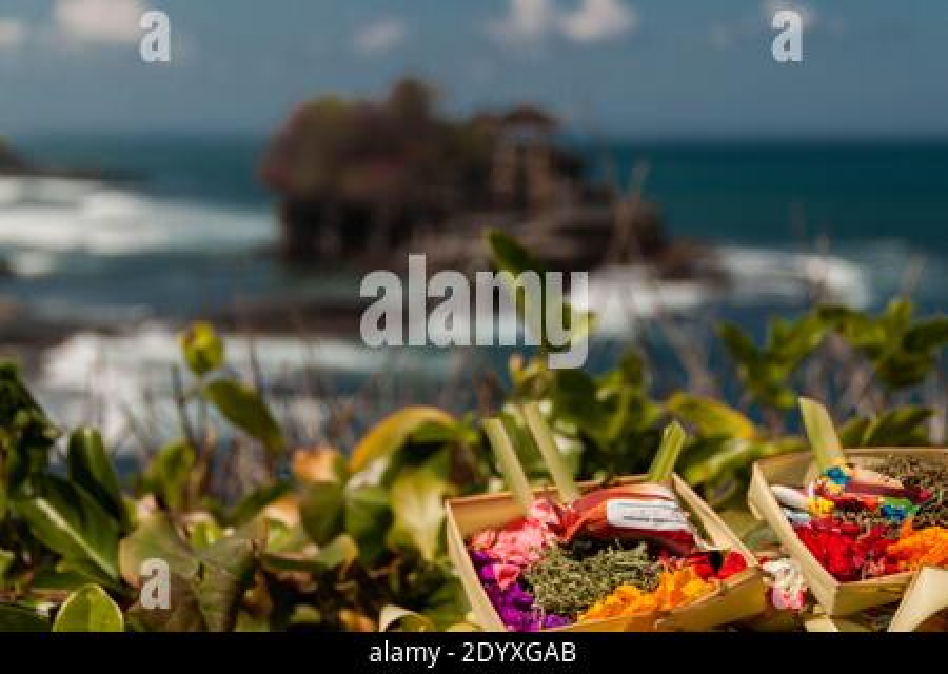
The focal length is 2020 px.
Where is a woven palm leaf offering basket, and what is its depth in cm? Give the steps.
Location: (599, 548)
Edge pixels: (447, 523), (759, 573)
Size in pixels = √((759 − 447)² + (573 − 523)²) = 316 px
Actual size ≈ 13.5 cm
Distance from the camera = focal length × actual size ÷ size in pixels = 2020 × 13.5 ÷ 316 = 86.3 cm
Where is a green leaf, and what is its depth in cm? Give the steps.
Location: (192, 576)
Edge pixels: (123, 569), (249, 582)
Size in pixels = √((249 − 123)² + (582 − 569)²) = 127 px
Actual size ≈ 6.5 cm
Distance from the camera = focal length × actual size ÷ size in pixels = 2020 × 6.5 ÷ 127 = 103.4 cm
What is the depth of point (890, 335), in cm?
120.6
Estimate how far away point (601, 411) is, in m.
1.148
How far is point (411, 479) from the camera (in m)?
1.144
